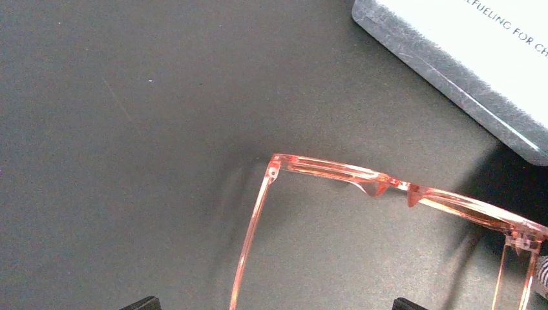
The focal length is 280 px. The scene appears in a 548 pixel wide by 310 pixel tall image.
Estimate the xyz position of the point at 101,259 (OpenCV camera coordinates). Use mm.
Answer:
(-114, 67, 181)

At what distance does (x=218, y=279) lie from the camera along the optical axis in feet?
0.583

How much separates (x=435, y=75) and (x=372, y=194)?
0.083 meters

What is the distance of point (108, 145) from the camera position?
0.615ft

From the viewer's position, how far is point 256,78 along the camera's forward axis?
0.620 ft

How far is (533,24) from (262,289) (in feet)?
0.713

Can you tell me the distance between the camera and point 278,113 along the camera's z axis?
18.6 centimetres

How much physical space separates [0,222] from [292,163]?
0.197 m

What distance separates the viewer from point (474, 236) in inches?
6.93

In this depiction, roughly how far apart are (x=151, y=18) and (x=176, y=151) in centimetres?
9.6

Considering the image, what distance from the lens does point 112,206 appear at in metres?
0.184

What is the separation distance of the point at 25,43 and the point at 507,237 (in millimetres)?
343

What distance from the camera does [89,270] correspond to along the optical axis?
0.592 feet

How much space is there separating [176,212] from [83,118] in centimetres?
9.1

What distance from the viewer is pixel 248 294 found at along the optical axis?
177 millimetres

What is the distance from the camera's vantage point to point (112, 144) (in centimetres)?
18.7

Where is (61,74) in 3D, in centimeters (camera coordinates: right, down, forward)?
(-14.9, -5.7, 19.3)

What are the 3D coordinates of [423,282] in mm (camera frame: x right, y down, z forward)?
(92, 78, 174)
